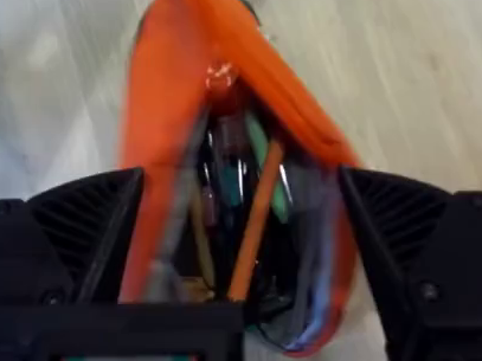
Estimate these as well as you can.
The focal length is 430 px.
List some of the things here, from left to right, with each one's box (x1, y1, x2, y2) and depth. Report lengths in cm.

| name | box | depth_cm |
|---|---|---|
| orange pencil | [227, 137, 284, 301] | 23.0 |
| green pen | [245, 110, 288, 224] | 23.5 |

